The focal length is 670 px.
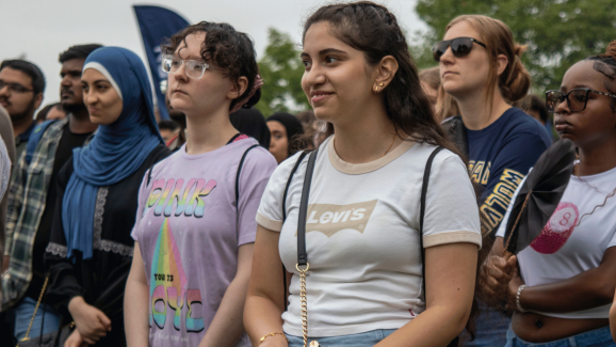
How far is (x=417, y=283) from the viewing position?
2.35m

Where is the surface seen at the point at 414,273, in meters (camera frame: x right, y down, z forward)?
(0.37, 0.35, 2.34)

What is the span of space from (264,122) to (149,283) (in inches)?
83.9

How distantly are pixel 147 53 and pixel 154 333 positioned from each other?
5.22m

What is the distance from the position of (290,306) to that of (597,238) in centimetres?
157

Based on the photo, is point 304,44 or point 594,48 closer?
point 304,44

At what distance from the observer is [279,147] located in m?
7.11

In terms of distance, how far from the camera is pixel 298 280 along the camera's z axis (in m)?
2.48

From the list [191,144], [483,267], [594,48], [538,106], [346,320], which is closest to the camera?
[346,320]

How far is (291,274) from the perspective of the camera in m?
2.66

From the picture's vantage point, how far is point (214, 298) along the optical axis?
3135mm

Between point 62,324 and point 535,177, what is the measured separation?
2858 mm

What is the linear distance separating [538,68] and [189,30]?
25.6 metres

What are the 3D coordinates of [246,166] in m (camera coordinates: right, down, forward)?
(-0.30, -0.04, 3.24)

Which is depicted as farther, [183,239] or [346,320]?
[183,239]

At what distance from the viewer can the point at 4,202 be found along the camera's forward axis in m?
4.23

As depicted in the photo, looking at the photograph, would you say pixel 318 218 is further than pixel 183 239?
No

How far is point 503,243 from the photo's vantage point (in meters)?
3.36

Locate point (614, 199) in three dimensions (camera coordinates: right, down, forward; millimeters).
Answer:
(1452, 121, 3161)

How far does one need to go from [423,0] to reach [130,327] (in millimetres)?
27991

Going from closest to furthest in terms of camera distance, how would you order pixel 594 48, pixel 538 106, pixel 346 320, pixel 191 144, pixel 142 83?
pixel 346 320, pixel 191 144, pixel 142 83, pixel 538 106, pixel 594 48

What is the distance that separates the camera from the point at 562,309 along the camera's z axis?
3149 mm

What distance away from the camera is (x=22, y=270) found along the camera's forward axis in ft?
14.8
